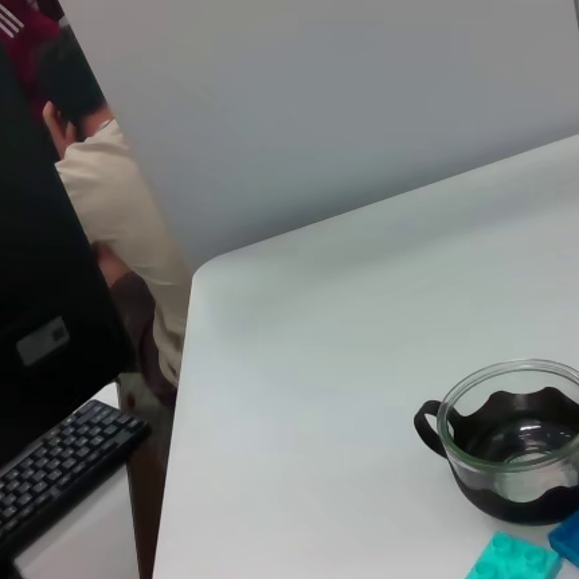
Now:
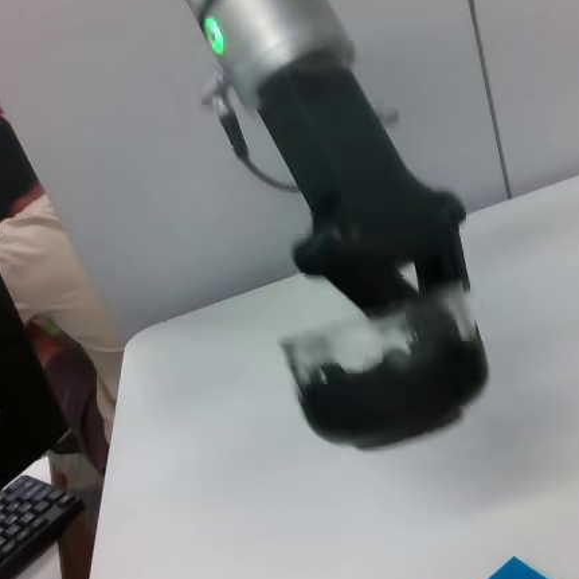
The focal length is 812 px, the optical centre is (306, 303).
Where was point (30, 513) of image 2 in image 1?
[99, 437]
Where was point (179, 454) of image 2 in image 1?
[248, 383]
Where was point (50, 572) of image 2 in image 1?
[120, 494]
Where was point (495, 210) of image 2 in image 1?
[578, 138]
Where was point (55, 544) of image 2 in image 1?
[124, 466]
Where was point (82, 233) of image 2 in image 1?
[150, 159]
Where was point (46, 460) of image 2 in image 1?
[114, 385]
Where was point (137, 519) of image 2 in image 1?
[208, 444]
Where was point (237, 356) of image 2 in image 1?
[305, 287]
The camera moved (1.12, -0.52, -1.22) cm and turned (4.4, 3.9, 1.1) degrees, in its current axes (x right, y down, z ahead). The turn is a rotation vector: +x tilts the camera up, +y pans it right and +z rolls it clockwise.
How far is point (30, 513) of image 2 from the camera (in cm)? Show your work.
In image 1: (99, 437)
Lens distortion: small
Corrected for the turn = (99, 437) rotated by (-4.4, -3.9, -1.1) degrees = (38, 510)
Parallax in x = 38 - 30 = 8 px, too small to triangulate
Depth ≈ 85.5 cm
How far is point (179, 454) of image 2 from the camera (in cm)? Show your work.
In image 1: (248, 383)
Lens distortion: small
Corrected for the turn = (248, 383) rotated by (-4.4, -3.9, -1.1) degrees = (193, 449)
Parallax in x = 193 - 179 = 14 px
Pixels from centre = 193 - 306 = -113 px
Depth = (focal length · move right - pixels from centre · move ahead) / parallax = (812 · 1.12 - (-113) · (-1.22)) / 14 = (909.44 - 137.86) / 14 = 771.58 / 14 = 55.1 cm
